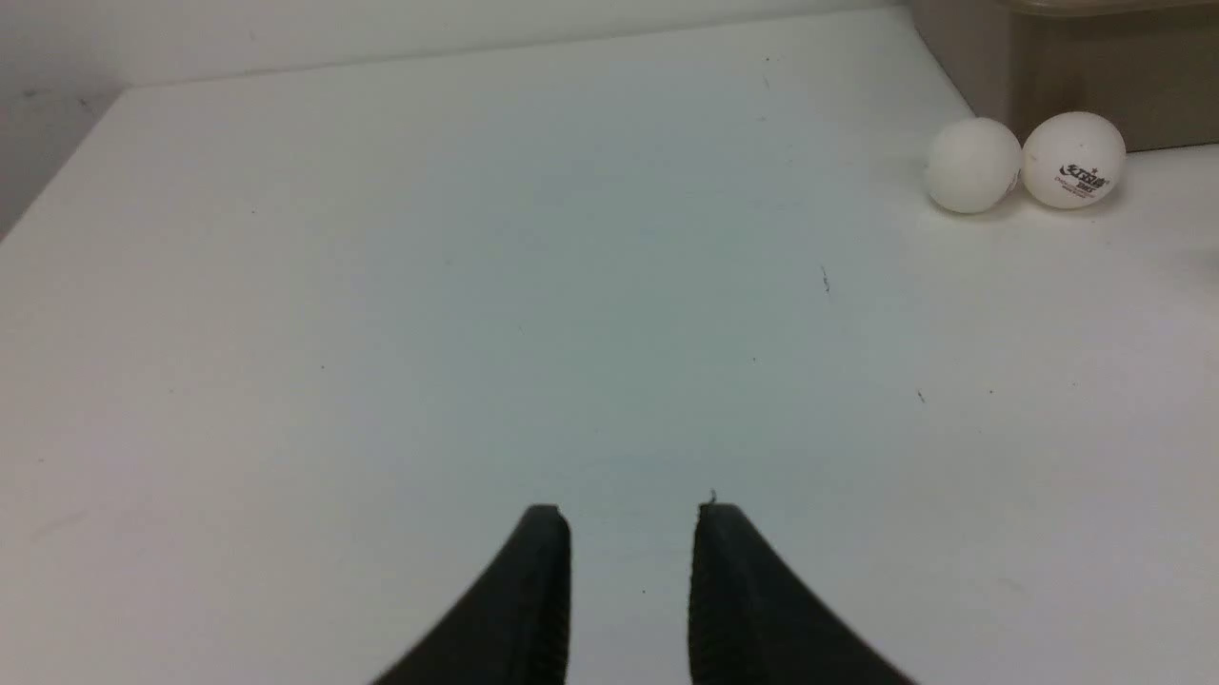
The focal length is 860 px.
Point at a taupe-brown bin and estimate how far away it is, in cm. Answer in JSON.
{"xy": [1115, 58], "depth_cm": 33.9}
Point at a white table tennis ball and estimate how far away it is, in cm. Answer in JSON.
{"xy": [1072, 146], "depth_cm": 34.3}
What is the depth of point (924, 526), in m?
0.263
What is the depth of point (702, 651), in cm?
10.9
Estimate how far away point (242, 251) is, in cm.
39.8
